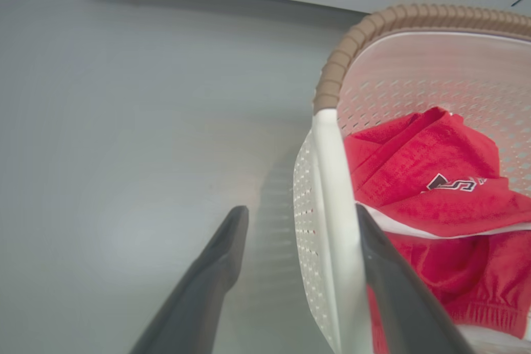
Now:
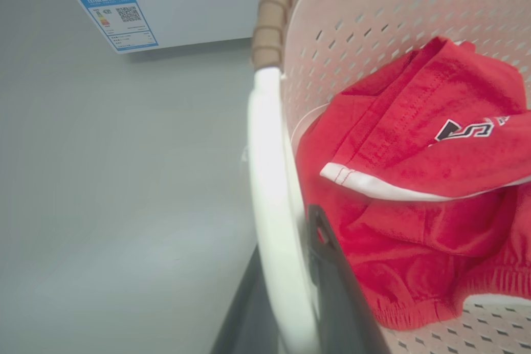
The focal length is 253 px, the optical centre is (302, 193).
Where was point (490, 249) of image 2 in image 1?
moved
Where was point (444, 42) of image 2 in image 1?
moved
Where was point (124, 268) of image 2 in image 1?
out of view
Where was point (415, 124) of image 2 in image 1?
moved
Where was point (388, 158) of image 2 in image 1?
moved
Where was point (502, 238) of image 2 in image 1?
moved
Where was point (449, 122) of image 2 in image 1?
moved
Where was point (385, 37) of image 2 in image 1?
moved
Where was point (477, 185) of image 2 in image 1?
moved
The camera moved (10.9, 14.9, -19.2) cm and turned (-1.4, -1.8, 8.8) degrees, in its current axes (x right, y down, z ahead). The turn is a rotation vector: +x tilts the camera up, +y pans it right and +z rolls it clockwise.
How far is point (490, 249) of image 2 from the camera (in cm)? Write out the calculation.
Same point in image 1: it moved, so can't triangulate
Depth ≈ 16.4 cm
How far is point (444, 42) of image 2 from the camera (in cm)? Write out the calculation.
Same point in image 1: it moved, so can't triangulate
Depth ≈ 16.4 cm
